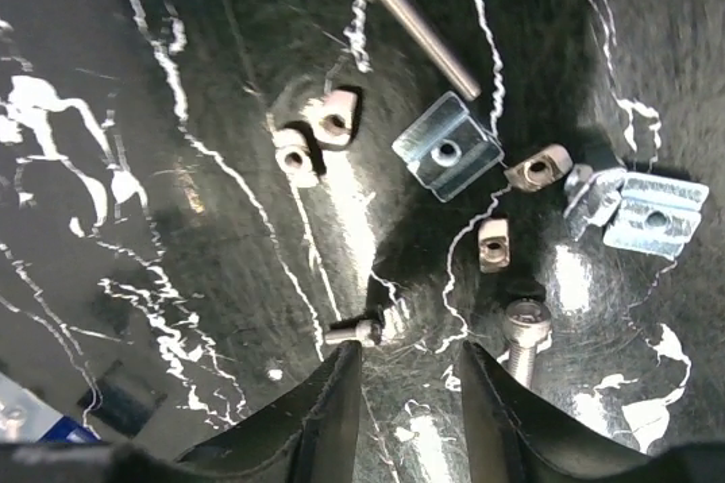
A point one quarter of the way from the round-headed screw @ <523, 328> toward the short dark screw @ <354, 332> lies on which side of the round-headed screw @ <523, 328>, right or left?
left
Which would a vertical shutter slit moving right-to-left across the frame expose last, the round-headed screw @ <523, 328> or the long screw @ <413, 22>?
the long screw
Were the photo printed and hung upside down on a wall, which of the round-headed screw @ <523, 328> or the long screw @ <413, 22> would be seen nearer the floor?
the long screw
